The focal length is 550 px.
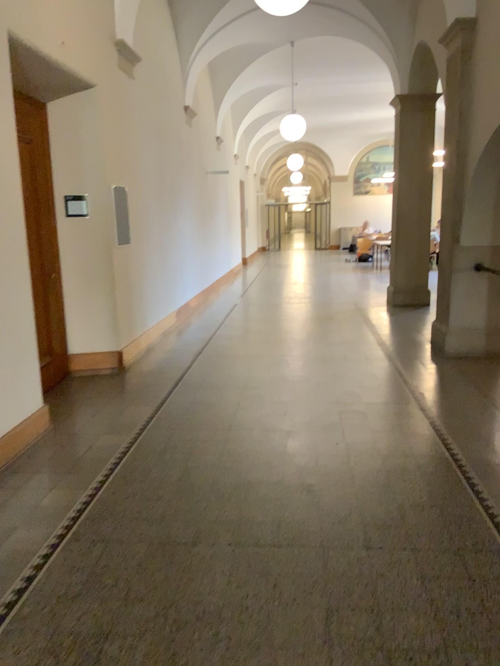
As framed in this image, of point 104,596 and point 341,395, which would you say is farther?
point 341,395

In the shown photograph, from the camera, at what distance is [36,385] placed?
12.1 feet

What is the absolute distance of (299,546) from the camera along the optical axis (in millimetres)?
2547

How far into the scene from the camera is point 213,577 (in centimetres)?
233

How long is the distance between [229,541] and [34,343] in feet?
6.43

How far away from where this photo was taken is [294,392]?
462cm

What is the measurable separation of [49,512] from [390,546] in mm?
1732

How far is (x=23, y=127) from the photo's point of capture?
15.4 ft

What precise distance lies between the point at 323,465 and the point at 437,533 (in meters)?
0.86

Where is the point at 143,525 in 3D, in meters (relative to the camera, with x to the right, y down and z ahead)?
(-0.52, 0.99, 2.75)

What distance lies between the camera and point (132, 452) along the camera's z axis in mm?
3621

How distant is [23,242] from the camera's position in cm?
363

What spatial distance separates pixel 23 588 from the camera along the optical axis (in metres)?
2.29

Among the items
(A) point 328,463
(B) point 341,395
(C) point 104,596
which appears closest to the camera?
(C) point 104,596

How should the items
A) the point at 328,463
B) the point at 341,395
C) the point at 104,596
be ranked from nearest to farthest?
the point at 104,596 → the point at 328,463 → the point at 341,395

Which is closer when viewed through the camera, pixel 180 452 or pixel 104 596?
pixel 104 596

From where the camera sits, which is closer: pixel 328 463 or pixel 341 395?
pixel 328 463

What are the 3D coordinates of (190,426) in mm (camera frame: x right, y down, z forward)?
(-426, 732, 4020)

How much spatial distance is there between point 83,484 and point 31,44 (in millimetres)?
3001

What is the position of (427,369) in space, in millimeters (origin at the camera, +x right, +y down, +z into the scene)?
(1598, 393, 4977)

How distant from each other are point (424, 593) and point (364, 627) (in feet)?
1.12

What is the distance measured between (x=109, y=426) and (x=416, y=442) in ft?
7.18

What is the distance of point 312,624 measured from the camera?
2.03 metres
